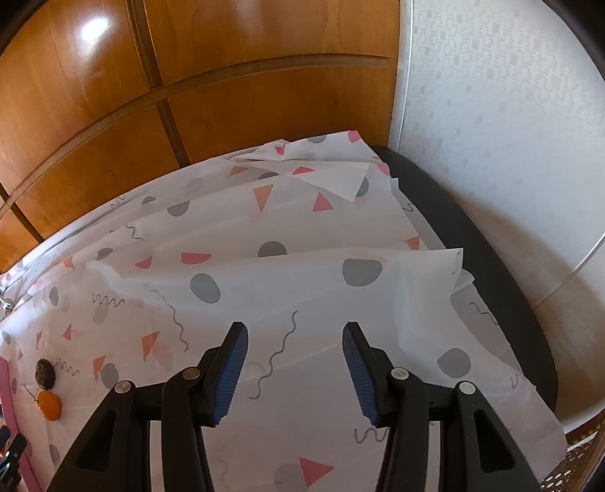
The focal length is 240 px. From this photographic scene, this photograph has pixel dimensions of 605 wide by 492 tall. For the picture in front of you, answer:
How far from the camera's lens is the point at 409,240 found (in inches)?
10.33

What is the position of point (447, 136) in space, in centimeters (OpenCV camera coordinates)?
(23.4, -18.1, 30.5)

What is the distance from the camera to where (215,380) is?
2.70 inches

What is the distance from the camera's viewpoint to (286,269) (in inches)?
7.39

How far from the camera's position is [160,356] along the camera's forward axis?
0.610 feet

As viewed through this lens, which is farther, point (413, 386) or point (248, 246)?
point (248, 246)

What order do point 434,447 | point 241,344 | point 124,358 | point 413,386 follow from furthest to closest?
1. point 124,358
2. point 434,447
3. point 241,344
4. point 413,386

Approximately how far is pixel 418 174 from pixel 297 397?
361 mm

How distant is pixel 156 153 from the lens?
308 millimetres

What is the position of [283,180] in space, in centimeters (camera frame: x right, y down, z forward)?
(-2.3, -8.1, 28.5)

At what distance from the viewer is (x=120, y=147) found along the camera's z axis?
268mm

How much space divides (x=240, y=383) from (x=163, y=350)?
0.088 m

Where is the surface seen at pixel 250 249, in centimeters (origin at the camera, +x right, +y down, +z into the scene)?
(-5.7, 0.3, 26.0)

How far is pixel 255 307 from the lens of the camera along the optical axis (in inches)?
7.84

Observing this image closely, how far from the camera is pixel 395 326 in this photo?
0.180 meters

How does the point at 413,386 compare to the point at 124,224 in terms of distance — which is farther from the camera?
the point at 124,224

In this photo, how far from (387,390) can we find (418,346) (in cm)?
12.0

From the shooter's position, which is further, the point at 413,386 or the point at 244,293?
the point at 244,293

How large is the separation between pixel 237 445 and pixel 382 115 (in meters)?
0.529

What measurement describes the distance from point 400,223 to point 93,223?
1.586 ft

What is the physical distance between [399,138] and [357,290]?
379mm

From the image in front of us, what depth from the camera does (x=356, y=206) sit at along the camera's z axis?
28.6cm

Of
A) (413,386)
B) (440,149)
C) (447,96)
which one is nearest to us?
(413,386)
